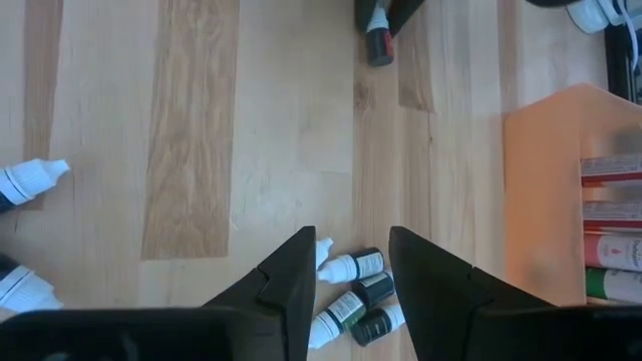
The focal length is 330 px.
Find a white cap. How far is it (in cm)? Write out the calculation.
Location: (34, 175)
Endpoints: (29, 160), (40, 193)
Size in pixels = √((40 - 29)² + (193 - 160)²) = 35 px
Real size ≈ 1.5 cm
Distance from the camera = focal length × real size / size in pixels = 330 × 1.5 / 35 = 14.1 cm
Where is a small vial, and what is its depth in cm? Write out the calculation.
Location: (359, 265)
Endpoints: (347, 255), (354, 279)
Size in pixels = √((354 - 347)² + (279 - 255)²) = 25 px
Real size ≈ 1.6 cm
Distance from the camera = focal length × real size / size in pixels = 330 × 1.6 / 25 = 21.1 cm
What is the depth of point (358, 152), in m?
0.24
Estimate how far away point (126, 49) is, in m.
0.18
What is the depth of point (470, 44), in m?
0.31
